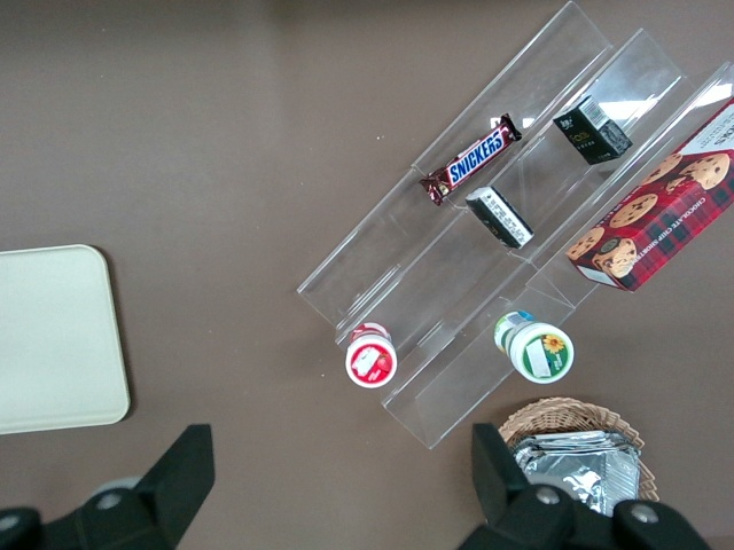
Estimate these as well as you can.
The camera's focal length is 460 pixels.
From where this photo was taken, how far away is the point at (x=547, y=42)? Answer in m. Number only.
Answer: 0.586
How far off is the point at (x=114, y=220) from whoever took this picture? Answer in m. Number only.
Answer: 0.607
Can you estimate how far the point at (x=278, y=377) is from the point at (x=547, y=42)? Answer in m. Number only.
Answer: 0.568
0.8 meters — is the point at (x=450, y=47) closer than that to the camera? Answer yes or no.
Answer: Yes.
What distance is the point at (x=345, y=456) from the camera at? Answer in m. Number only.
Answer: 0.649
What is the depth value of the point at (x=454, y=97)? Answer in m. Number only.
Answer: 0.595
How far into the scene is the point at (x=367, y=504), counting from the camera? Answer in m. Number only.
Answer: 0.659
